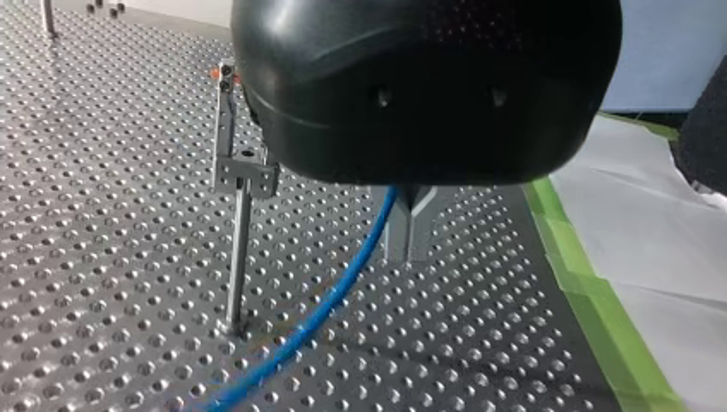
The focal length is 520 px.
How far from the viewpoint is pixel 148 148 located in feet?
1.520

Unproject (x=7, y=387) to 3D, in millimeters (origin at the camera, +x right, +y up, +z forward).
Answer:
(-183, -83, 263)

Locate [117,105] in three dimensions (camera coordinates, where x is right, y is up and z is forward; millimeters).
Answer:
(-247, 114, 513)

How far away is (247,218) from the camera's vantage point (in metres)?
0.278

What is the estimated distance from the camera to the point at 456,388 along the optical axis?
323 mm

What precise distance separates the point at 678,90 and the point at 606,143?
257 mm

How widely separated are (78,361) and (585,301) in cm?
36.2

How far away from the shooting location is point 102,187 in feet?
1.339

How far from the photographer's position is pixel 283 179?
47.1 cm

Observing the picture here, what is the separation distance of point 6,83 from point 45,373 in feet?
1.174

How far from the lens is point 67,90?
0.516m

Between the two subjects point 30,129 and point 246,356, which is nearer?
point 246,356

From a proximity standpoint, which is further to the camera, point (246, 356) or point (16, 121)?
point (16, 121)

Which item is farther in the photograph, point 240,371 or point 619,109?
point 619,109

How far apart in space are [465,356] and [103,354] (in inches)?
8.63

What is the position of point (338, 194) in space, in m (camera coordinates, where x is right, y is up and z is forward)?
(-0.028, 0.025, 0.469)

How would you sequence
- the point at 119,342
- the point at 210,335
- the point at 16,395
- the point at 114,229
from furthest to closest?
the point at 114,229, the point at 210,335, the point at 119,342, the point at 16,395

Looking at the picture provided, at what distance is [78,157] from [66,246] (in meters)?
0.115

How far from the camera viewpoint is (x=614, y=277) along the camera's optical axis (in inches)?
18.23

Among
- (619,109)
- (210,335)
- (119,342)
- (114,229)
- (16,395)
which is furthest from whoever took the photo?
(619,109)

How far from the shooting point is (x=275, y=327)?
332 millimetres

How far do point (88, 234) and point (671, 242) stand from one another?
1.771 ft

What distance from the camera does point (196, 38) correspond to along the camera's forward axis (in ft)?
2.305
